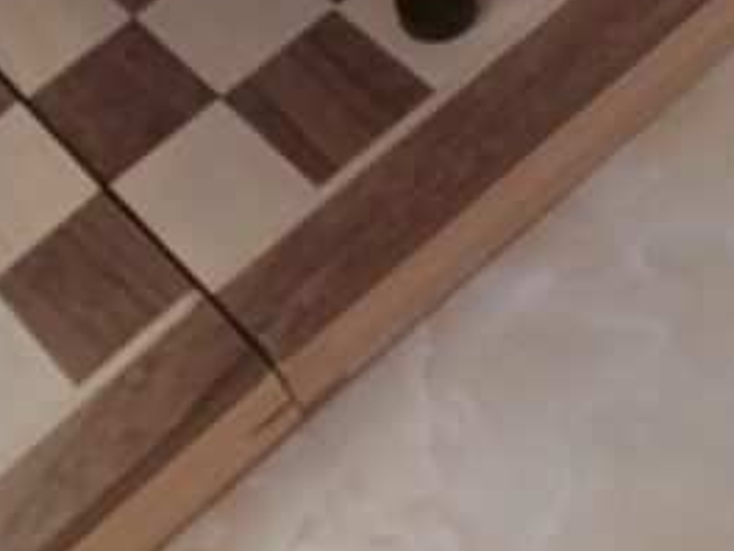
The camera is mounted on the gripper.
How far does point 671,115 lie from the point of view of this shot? Point 671,115 is at a depth of 11.1 inches.
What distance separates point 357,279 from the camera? Along the camera's viewing axis, point 357,279 is 9.8 inches out.
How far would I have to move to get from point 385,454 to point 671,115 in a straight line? Point 385,454 and point 671,115 sit about 3.6 inches from each other.
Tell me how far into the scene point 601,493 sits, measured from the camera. The range from the camera to point 601,493 is 9.8 inches.
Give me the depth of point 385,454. The distance between the lens and point 385,454 is 10.2 inches.
